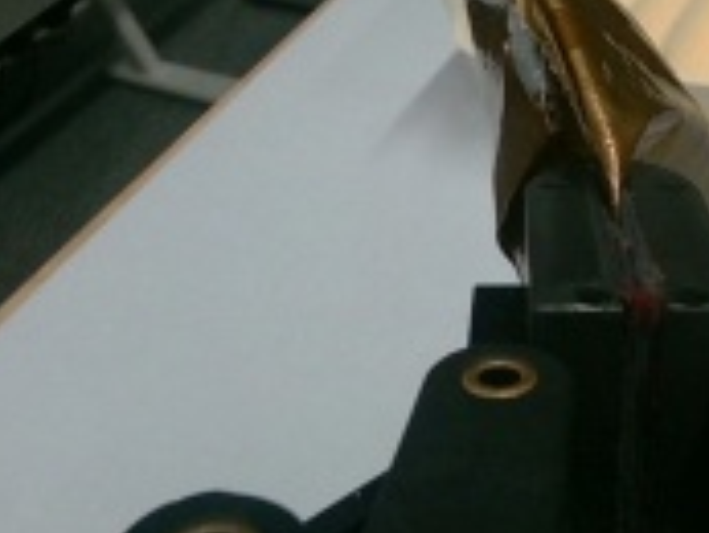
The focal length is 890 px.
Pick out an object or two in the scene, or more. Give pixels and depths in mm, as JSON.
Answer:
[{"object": "foil", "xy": [555, 47], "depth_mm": 108}]

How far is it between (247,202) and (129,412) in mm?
124

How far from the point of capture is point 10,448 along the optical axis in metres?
0.408

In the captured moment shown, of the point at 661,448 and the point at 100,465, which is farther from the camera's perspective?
the point at 100,465

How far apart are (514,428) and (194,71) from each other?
6.409ft

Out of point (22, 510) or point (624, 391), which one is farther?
point (22, 510)

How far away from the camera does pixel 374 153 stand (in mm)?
460

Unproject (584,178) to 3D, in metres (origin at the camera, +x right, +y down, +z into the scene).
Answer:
(0.029, -0.011, 0.108)

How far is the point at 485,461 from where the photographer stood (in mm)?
63

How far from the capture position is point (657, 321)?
0.248 ft

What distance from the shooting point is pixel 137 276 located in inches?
18.11

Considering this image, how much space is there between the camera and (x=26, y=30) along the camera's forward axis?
224.9 centimetres

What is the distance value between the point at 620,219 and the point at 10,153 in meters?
2.068

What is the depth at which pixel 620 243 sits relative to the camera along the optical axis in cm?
8.9

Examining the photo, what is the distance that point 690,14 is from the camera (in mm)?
340

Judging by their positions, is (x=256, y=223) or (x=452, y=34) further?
(x=452, y=34)

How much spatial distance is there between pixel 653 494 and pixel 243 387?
0.313 m

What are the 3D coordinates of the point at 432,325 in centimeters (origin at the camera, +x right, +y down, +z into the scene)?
(3.3, 2.4, 36.4)
